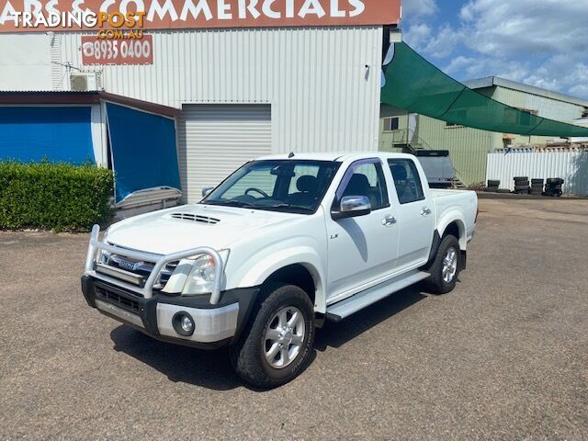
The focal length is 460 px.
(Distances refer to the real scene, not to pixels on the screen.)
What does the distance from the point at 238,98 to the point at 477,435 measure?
38.6 ft

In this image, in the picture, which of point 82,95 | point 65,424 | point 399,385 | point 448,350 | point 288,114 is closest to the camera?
point 65,424

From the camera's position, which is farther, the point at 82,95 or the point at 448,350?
the point at 82,95

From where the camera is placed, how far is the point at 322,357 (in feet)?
13.3

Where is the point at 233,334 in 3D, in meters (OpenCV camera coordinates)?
(-0.42, 0.79, 3.21)

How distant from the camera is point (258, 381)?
3.42 metres

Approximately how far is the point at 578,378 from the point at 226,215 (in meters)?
3.16

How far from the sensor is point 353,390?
350 centimetres

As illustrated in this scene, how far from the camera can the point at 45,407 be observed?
323 centimetres

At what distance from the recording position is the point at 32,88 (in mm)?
14312

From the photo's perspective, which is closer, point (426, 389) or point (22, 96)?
point (426, 389)

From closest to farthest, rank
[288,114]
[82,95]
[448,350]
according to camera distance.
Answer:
[448,350] < [82,95] < [288,114]

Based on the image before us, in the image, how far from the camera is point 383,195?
4895 mm

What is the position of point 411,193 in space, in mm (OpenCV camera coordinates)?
(1362, -315, 5387)

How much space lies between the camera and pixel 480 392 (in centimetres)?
347

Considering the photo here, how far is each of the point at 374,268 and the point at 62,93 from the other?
342 inches

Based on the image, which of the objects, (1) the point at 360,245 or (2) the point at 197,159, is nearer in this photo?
(1) the point at 360,245

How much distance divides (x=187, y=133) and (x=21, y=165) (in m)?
4.88

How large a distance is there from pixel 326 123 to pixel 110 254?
1020cm

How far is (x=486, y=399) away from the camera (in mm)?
3385

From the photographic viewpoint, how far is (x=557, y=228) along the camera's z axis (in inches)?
480

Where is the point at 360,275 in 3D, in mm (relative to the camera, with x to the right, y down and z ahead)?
(641, 526, 4457)

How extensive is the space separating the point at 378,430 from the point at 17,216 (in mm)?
9274
